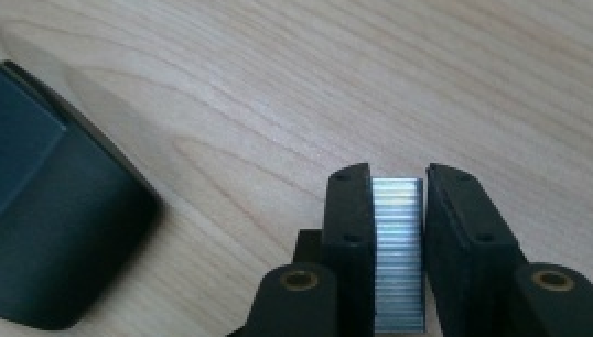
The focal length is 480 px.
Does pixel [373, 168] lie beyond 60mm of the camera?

yes

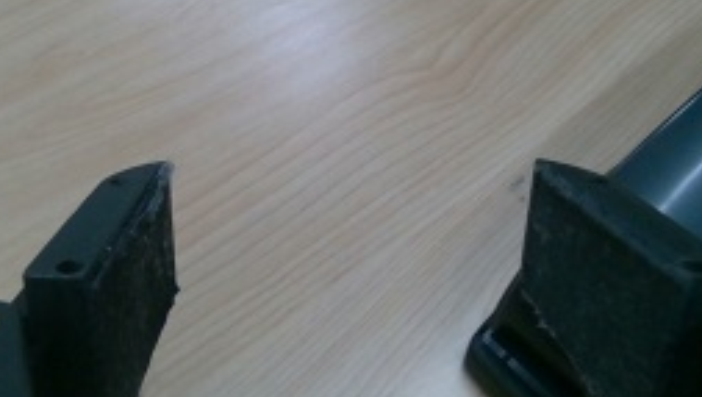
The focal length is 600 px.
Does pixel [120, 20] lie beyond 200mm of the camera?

yes

